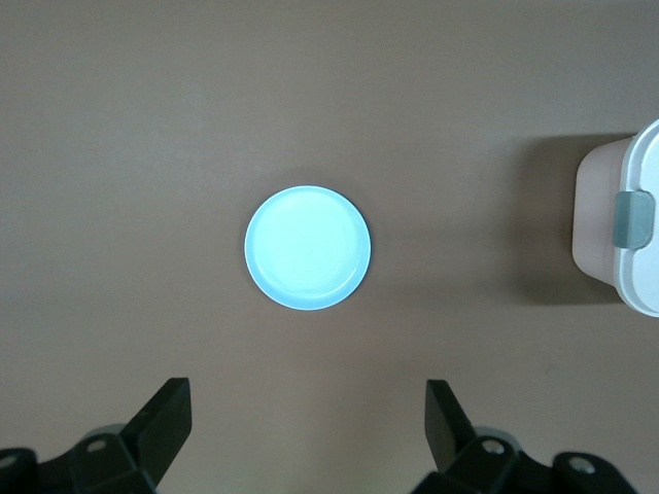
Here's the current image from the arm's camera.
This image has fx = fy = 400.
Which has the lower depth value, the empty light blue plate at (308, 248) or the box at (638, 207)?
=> box
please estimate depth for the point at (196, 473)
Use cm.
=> 66.9
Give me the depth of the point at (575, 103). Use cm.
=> 57.6
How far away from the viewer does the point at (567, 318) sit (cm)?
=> 62.7
